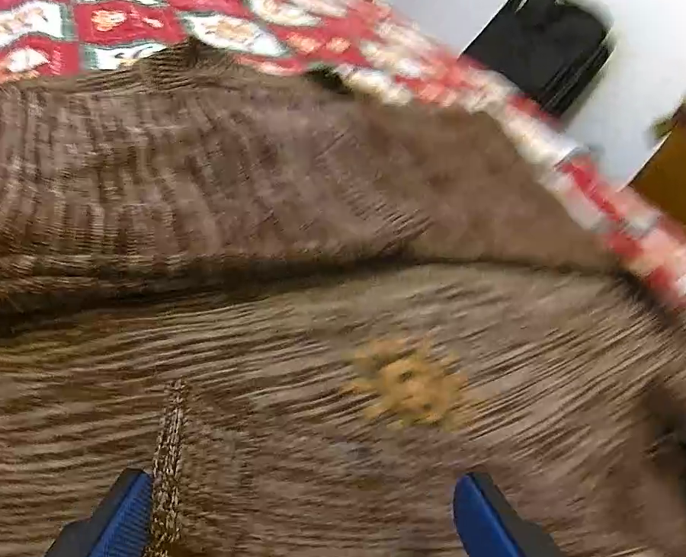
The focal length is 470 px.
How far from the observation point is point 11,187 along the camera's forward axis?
13.5 cm

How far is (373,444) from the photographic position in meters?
0.148

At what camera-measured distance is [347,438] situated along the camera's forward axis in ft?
0.478

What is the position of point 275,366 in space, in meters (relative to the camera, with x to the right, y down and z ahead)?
(-0.022, 0.029, 0.153)

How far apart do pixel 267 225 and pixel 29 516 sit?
13.5cm

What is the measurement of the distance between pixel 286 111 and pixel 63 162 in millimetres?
132

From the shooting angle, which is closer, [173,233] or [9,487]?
[9,487]

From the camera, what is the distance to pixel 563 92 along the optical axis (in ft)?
5.592

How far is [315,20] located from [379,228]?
41.3 cm

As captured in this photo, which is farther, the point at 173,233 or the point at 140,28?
the point at 140,28

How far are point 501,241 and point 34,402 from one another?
0.805 feet

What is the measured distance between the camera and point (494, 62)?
1.911 meters

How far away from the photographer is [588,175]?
43.2 centimetres

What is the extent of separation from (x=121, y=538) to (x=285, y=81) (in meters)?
0.309

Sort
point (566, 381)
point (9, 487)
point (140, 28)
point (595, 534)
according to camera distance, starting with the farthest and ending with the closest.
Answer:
point (140, 28) > point (566, 381) > point (595, 534) > point (9, 487)

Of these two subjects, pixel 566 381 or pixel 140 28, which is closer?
pixel 566 381

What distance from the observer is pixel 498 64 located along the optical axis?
1.894 meters

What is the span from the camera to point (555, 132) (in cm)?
52.0

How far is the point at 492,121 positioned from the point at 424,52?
268 millimetres

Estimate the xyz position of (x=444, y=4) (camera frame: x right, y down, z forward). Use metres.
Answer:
(0.585, -1.544, 2.255)

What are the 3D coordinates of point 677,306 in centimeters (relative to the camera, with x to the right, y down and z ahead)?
(24.8, 1.0, 28.2)

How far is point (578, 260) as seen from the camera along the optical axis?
292 mm

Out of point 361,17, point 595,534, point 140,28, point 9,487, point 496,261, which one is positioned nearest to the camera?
point 9,487
